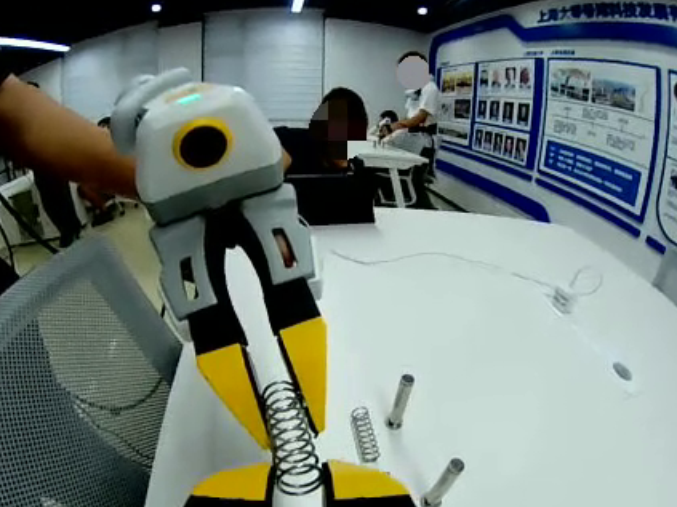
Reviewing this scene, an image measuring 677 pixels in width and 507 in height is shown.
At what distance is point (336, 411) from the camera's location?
28.4cm

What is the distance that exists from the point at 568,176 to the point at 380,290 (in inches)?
101.14

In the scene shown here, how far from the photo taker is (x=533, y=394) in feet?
1.023

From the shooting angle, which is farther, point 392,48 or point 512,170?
point 392,48

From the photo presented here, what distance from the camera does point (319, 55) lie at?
411.5 cm

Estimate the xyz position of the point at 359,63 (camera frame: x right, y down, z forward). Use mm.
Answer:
(358, -2731, 4257)

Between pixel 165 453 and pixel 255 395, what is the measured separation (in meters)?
0.175

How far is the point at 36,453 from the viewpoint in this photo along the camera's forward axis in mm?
139

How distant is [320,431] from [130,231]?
11.282 feet

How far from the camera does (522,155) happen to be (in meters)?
2.763

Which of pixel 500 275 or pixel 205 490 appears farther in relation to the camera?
pixel 500 275

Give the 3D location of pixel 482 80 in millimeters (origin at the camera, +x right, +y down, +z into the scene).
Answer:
(1631, -1975, 3176)

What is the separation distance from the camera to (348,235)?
2.297 ft

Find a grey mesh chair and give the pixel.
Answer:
(24, 437)

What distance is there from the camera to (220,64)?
3.871 metres

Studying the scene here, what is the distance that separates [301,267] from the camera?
0.156 m

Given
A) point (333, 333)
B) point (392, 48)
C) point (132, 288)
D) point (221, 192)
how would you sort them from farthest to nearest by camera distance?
point (392, 48)
point (333, 333)
point (132, 288)
point (221, 192)

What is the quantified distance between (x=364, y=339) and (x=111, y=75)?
5.197 meters
